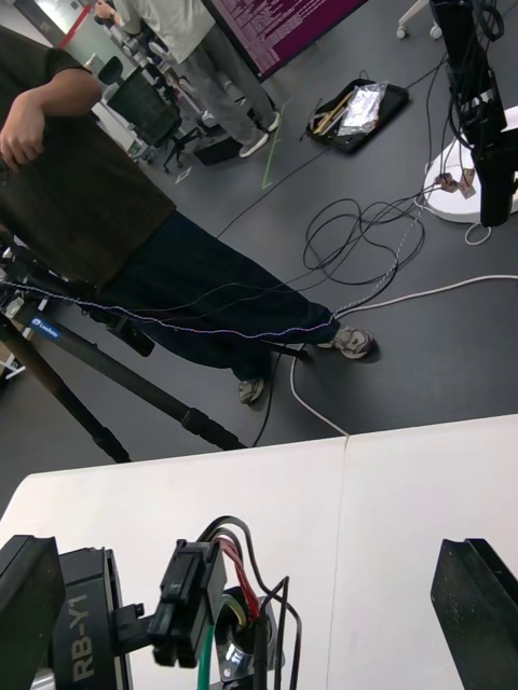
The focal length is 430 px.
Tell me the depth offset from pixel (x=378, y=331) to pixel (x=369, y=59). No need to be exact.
It's 1.2 m farther away.

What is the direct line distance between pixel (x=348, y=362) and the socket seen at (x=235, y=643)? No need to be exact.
Estimated: 1.2 m.

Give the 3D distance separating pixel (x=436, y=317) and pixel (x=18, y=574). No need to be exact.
About 1.2 m.

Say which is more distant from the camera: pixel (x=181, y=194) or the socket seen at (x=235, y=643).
That's pixel (x=181, y=194).

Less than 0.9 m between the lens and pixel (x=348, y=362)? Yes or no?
no

